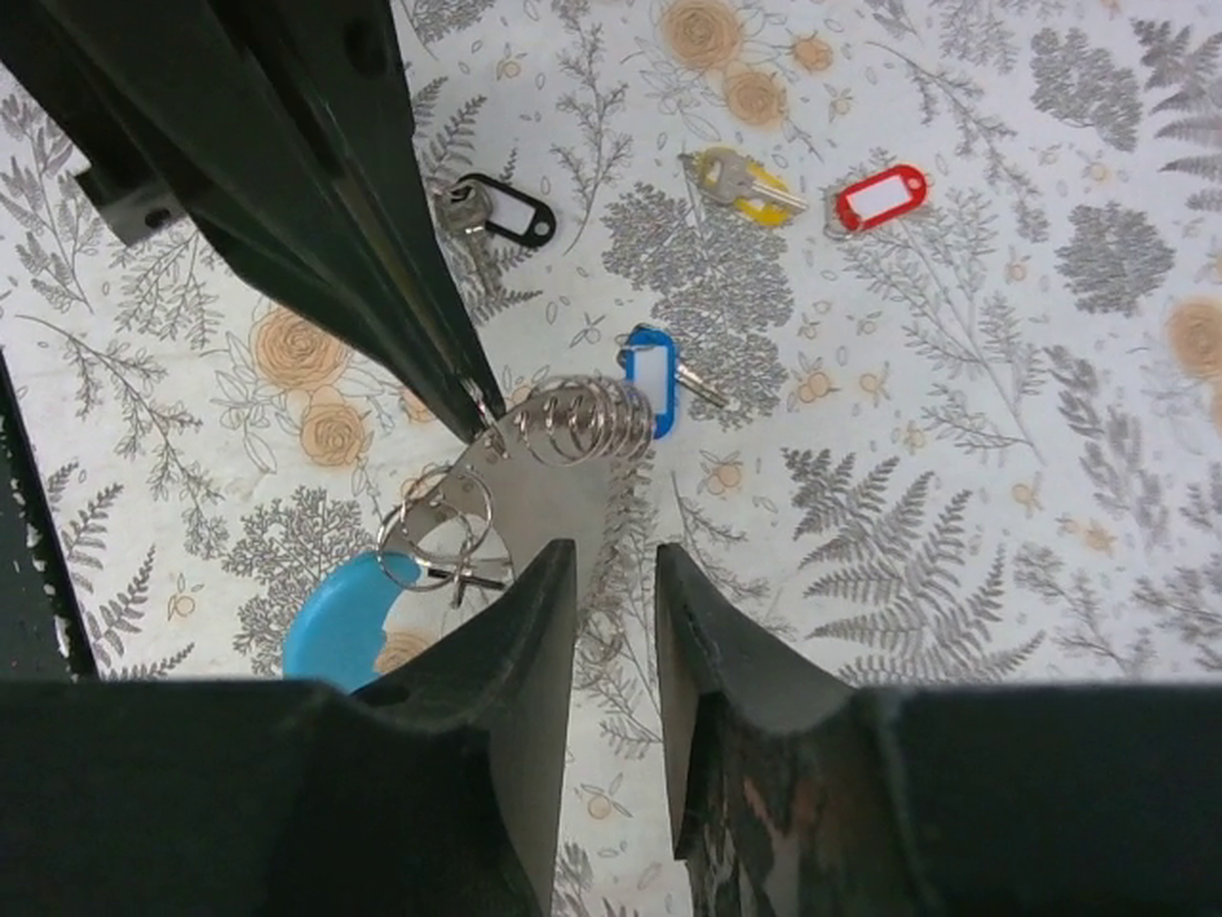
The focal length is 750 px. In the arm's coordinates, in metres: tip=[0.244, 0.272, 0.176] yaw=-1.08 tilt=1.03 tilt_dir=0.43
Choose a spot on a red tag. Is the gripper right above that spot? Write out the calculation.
Red tag: pixel (892, 191)
Going straight down, the gripper lands at: (579, 573)
Error right in the picture ≈ 0.145 m
Error up in the picture ≈ 0.179 m
Picture right, in the arm's axes = (cos(yaw), sin(yaw)) = (cos(-1.08), sin(-1.08)) = (0.471, -0.882)
Picture up, in the arm's axes = (-sin(yaw), cos(yaw)) = (0.882, 0.471)
Move = error right * picture right + error up * picture up = 0.145 * (0.471, -0.882) + 0.179 * (0.882, 0.471) = (0.226, -0.044) m
Target = tip + move = (0.244, 0.272) + (0.226, -0.044) = (0.470, 0.228) m
Distance to move = sqrt(0.226^2 + (-0.044)^2) = 0.230 m
Lined up (within 0.02 m)? 0.230 >= 0.02, so no
